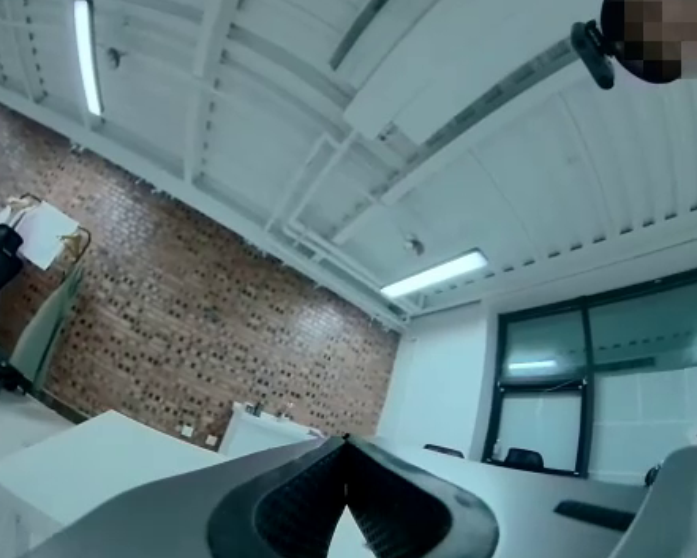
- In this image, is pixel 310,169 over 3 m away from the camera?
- No.
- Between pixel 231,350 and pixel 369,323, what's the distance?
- 1.8 m.
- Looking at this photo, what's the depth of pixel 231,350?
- 2.1 m.
